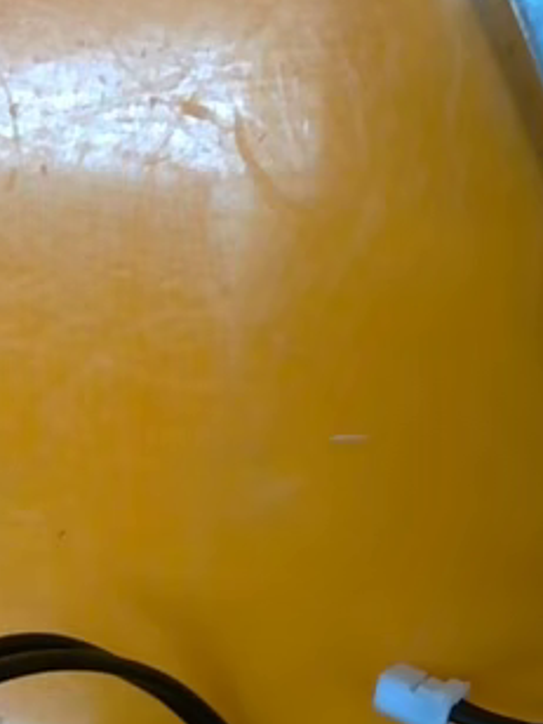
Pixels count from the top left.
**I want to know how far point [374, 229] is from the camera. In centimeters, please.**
About 8.7cm.

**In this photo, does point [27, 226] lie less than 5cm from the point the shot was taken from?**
No.

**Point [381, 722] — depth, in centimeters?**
About 9.4cm.

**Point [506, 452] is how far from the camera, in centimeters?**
About 8.9cm.

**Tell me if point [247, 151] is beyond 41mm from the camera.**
Yes.

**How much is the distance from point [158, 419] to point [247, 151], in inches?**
About 1.0in.

